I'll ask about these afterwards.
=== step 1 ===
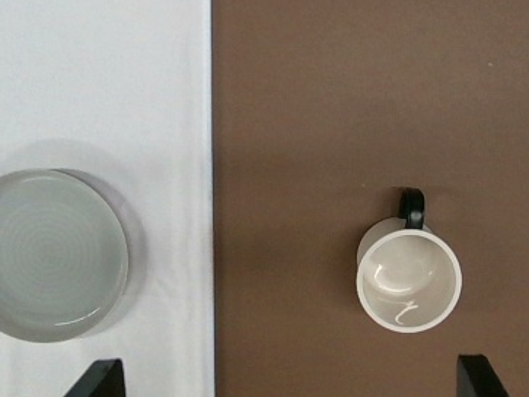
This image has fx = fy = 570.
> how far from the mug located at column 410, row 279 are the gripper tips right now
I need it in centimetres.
About 43.9 centimetres.
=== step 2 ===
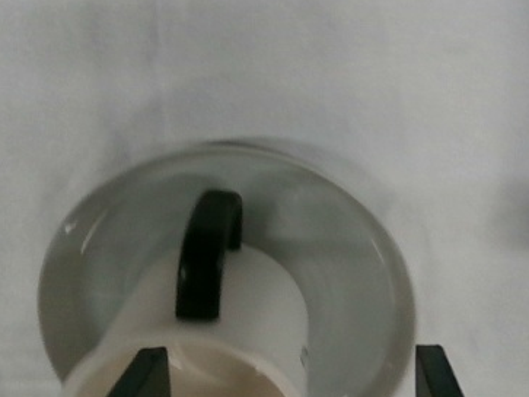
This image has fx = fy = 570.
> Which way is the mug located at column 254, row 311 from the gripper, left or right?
Left.
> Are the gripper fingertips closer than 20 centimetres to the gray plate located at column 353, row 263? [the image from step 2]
Yes.
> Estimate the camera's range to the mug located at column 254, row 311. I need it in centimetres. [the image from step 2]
About 23.2 centimetres.
